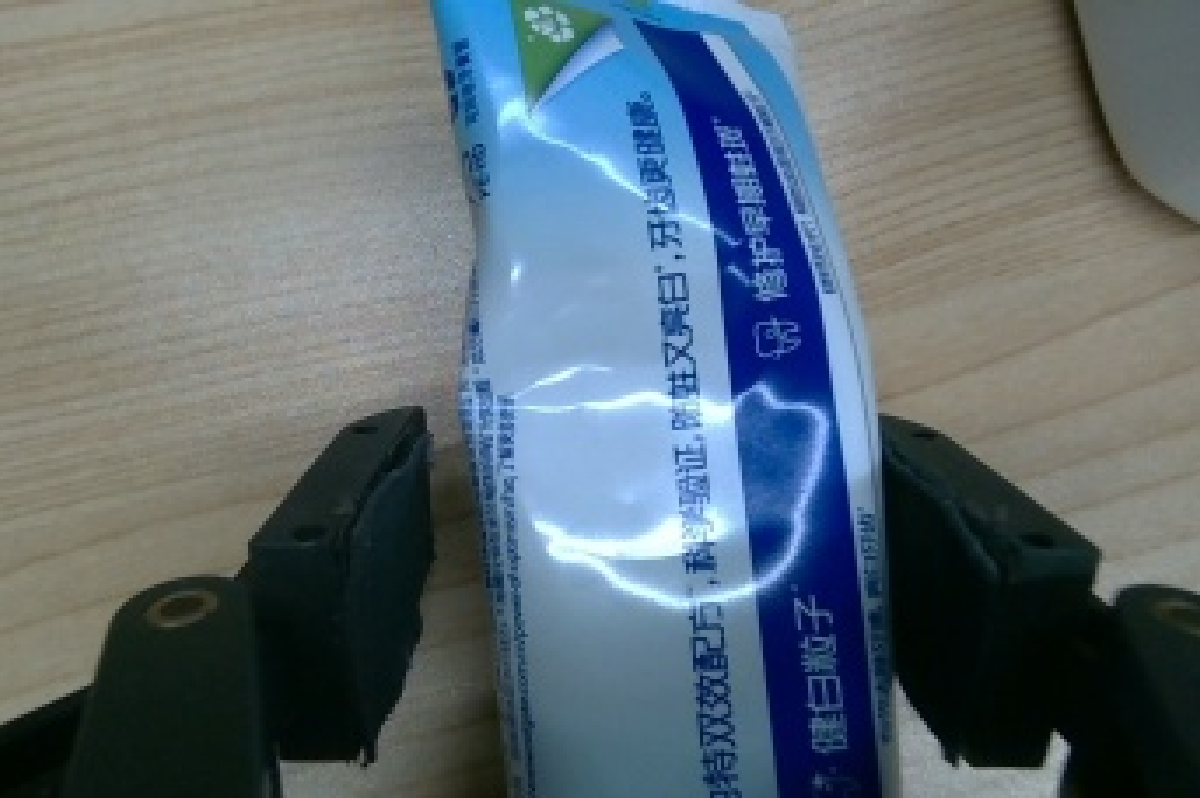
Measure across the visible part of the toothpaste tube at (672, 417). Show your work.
Real span ≈ 4.5 cm
Edges: (468, 432), (872, 404)
Span in pixels = √((872 − 468)² + (432 − 404)²) = 405 px
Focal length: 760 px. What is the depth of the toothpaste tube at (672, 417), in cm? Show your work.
Depth = focal length × real span / span in pixels = 760 × 4.5 / 405 = 8.4 cm
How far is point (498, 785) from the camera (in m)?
0.104
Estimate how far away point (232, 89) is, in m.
0.118
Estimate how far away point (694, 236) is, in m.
0.084
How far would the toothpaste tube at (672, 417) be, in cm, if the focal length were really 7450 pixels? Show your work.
Depth = focal length × real span / span in pixels = 7450 × 4.5 / 405 = 82.8 cm
